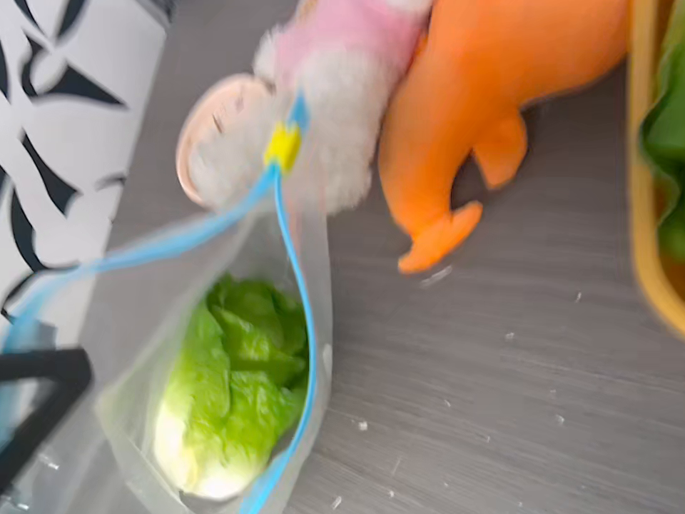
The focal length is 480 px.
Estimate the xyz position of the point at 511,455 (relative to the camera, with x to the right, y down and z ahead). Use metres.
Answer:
(0.098, 0.117, 0.332)

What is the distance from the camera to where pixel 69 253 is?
604mm

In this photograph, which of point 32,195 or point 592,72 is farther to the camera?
point 32,195

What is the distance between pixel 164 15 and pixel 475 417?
640 millimetres

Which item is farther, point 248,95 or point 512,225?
point 248,95

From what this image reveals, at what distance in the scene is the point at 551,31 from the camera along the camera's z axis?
31.5 cm

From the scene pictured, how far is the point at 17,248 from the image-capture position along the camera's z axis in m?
0.54

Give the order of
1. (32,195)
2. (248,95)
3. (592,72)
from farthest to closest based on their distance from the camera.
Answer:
(32,195)
(248,95)
(592,72)

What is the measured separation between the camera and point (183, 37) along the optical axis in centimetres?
61.3

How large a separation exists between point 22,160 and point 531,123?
54.8 centimetres

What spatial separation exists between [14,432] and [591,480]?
307 mm

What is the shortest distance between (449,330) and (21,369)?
0.954 ft

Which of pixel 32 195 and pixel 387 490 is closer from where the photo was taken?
pixel 387 490

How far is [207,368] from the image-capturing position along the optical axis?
1.035ft

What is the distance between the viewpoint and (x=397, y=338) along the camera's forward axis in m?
0.39

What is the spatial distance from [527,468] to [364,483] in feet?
0.34

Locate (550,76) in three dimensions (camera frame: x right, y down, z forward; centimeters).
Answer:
(11.0, -9.4, 33.1)

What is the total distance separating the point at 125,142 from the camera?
0.67 meters

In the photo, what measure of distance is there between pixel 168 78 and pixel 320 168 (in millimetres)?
402

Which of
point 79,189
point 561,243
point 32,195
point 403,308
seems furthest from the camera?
point 79,189

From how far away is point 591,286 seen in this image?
0.34 meters

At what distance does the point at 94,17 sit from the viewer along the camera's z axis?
615 millimetres

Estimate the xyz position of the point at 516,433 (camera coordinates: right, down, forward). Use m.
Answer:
(0.102, 0.104, 0.335)
